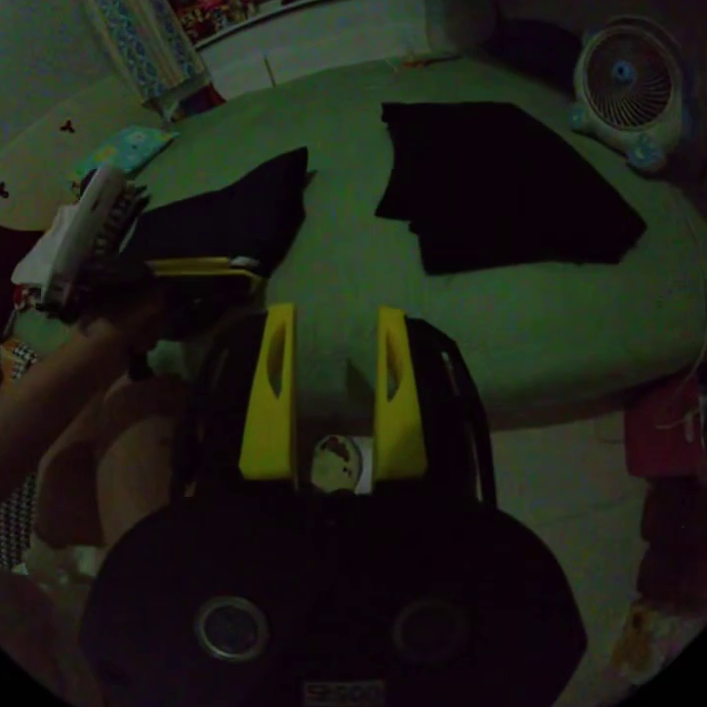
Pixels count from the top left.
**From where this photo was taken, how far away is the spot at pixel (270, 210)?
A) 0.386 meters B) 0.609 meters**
A

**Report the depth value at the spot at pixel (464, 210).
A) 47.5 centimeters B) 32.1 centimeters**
B

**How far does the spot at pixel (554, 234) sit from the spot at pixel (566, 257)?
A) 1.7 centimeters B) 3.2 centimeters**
B

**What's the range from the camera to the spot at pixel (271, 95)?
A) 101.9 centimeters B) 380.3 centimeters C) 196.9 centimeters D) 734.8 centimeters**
A

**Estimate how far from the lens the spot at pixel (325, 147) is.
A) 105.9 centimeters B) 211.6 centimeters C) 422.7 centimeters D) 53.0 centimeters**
D

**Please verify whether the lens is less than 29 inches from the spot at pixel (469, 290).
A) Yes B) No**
A

